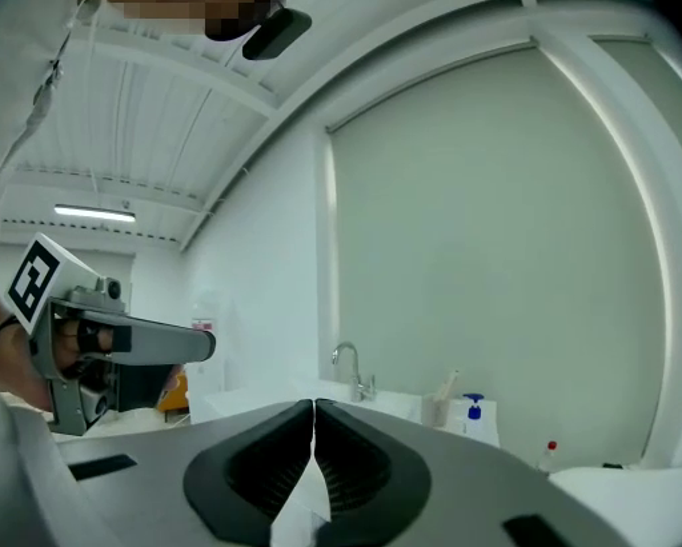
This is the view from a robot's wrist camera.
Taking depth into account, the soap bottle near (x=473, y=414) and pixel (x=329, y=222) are 1.150 meters apart.
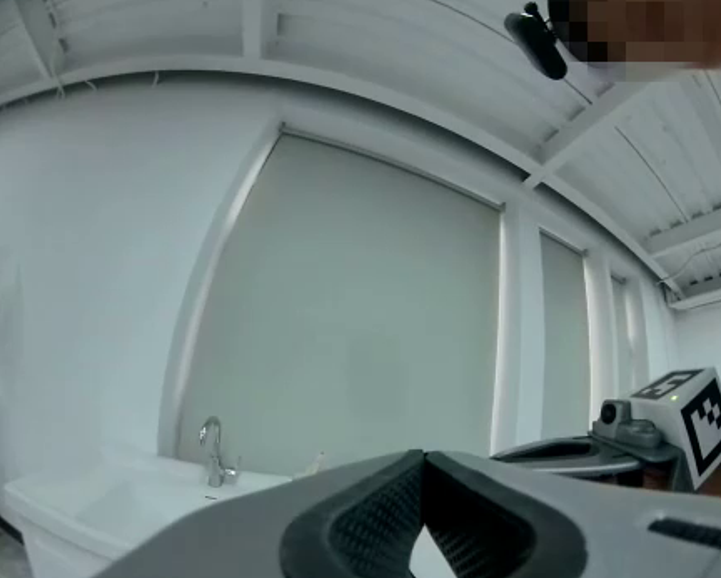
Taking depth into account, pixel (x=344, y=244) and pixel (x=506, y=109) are 1.349 meters apart.
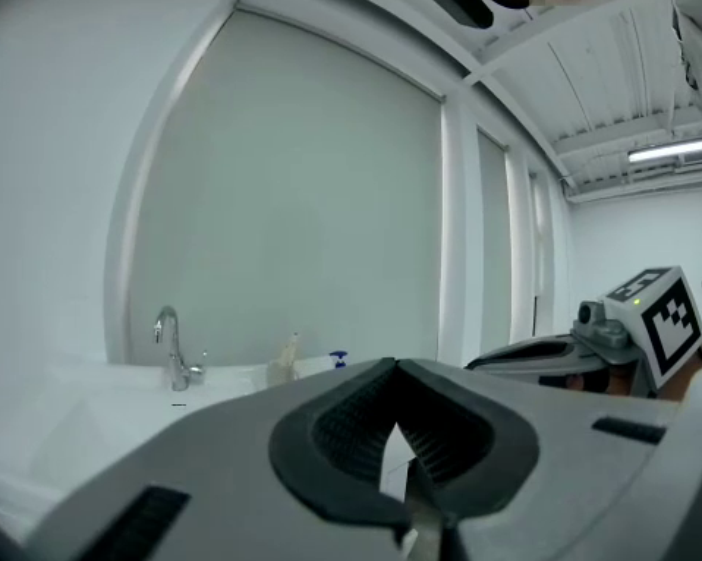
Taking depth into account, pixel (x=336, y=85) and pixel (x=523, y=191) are 2.027 meters apart.
